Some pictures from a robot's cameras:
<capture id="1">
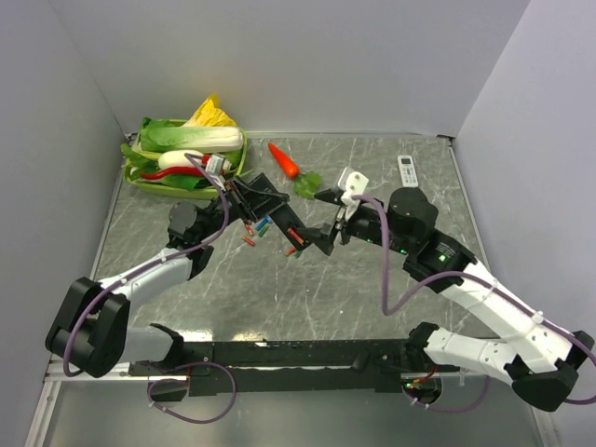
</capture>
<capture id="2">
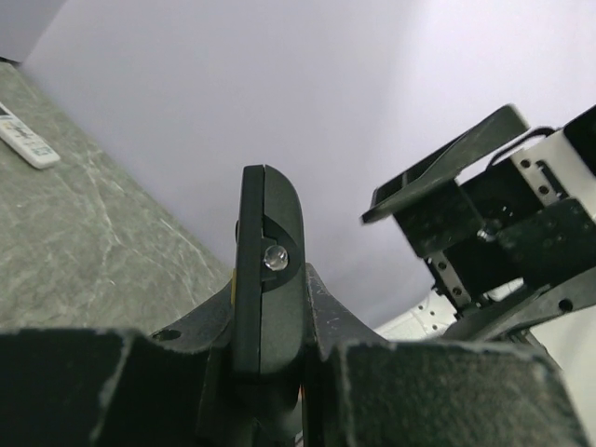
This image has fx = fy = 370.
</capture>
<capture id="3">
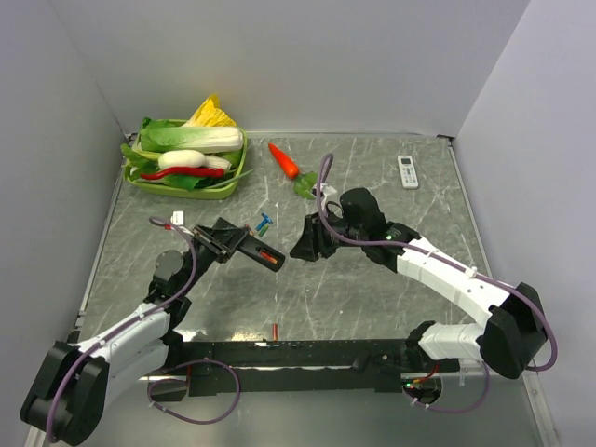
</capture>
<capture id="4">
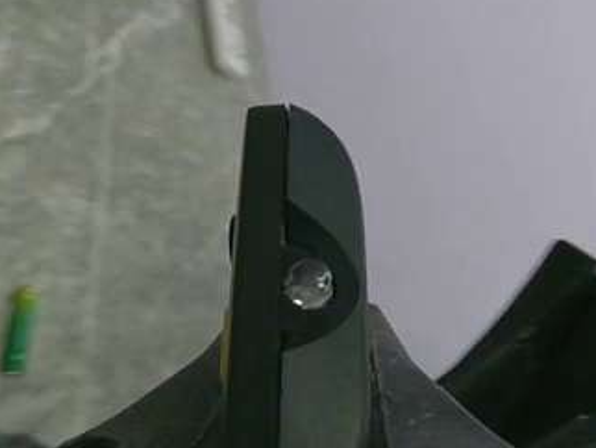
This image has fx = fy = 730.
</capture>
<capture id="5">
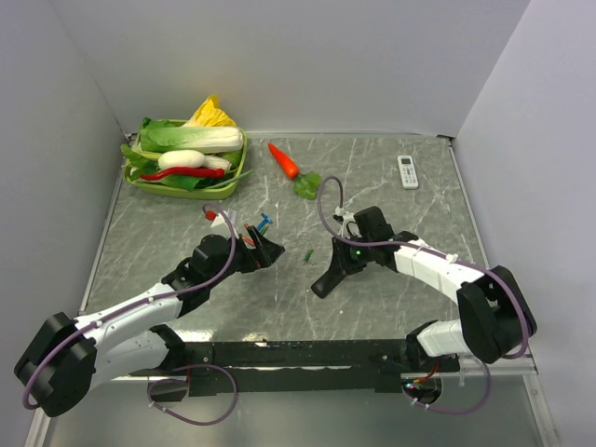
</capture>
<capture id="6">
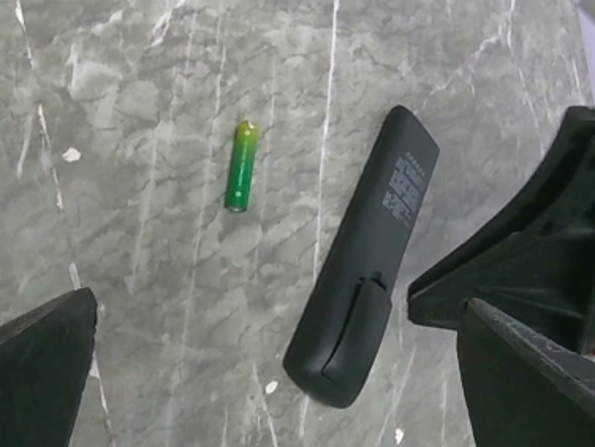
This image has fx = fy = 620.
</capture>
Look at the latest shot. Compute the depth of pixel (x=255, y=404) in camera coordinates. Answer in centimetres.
29.3 cm
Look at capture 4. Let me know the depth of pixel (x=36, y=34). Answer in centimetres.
42.3 cm
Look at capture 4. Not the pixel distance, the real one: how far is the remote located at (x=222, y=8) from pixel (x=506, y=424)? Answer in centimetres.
52.0 cm
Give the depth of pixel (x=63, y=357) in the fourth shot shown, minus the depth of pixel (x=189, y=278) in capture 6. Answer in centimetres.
10.6 cm
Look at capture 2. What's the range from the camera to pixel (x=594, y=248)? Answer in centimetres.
21.2 cm
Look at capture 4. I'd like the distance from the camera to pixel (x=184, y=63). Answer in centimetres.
63.0 cm
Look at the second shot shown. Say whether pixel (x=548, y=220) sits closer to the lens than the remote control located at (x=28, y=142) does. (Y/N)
Y
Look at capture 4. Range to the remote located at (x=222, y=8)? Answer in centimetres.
70.1 cm
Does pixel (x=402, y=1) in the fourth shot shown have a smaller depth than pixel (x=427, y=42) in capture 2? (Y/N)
N
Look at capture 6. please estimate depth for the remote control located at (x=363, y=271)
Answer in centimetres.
33.1 cm
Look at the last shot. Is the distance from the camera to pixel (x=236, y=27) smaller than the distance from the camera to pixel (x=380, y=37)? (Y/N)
Y
